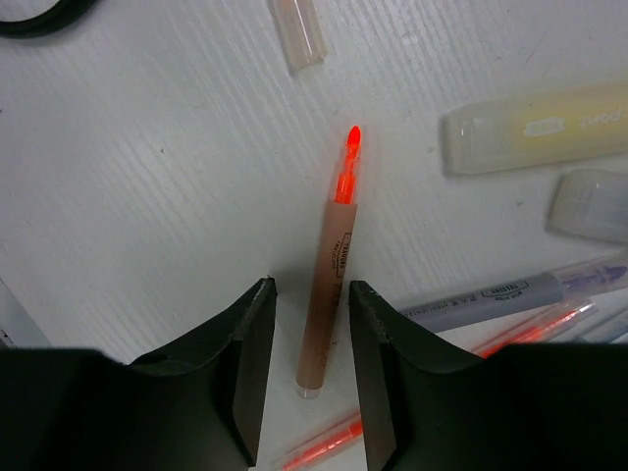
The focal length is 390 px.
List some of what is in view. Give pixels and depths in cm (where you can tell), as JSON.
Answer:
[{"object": "orange pen", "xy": [334, 246], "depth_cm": 14.3}, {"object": "grey-purple pen", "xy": [510, 288], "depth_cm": 14.6}, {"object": "clear cap", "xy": [296, 33]}, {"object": "yellow highlighter", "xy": [535, 129], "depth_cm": 12.4}, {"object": "thin red pen", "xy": [530, 329], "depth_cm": 15.1}]

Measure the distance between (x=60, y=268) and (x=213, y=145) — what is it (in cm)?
7.9

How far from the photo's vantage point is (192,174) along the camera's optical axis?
14.1 centimetres

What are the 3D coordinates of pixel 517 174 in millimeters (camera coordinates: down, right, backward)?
(-22, 75, -139)

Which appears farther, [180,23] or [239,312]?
[180,23]

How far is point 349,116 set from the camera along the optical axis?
0.14 metres

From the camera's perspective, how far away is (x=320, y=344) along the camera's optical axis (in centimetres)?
15.3

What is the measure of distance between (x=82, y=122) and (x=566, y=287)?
190mm

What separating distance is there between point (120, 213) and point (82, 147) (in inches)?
1.05

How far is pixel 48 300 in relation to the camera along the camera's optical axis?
0.15 meters

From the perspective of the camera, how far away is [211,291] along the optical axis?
152 mm

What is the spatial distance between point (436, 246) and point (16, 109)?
0.16m

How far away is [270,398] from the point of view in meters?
0.16

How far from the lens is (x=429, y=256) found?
0.15 metres

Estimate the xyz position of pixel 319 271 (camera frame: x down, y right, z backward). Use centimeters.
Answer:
(1.4, 0.3, -14.7)

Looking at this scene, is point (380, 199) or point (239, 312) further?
point (380, 199)

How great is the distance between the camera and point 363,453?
0.559 feet
